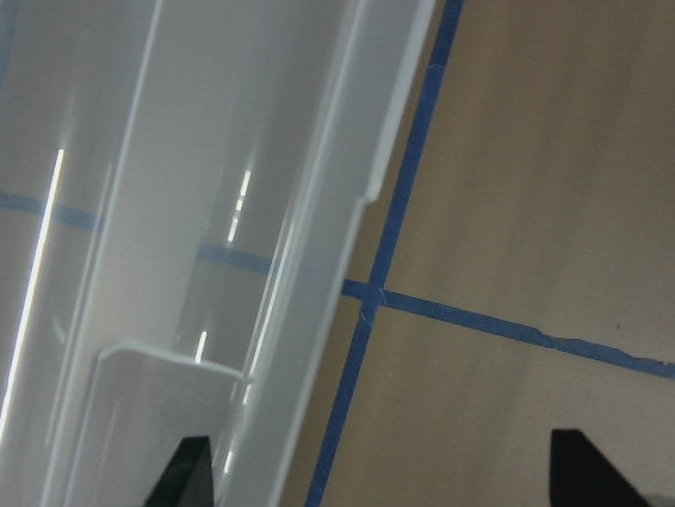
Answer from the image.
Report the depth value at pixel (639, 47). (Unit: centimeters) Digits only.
30.6
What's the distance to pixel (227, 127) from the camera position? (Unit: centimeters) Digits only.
31.3
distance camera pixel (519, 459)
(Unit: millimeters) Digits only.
347
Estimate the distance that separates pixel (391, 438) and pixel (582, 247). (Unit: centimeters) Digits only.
16.2
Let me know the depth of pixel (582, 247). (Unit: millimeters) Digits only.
325
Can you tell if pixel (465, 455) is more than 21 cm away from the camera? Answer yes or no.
Yes.
